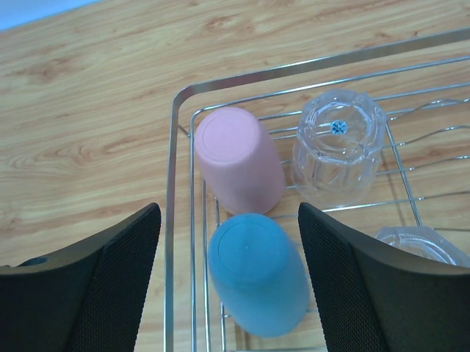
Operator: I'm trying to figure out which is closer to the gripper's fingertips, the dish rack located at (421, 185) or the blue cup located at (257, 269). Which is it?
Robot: the blue cup
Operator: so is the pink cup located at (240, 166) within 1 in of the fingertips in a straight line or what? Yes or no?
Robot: no
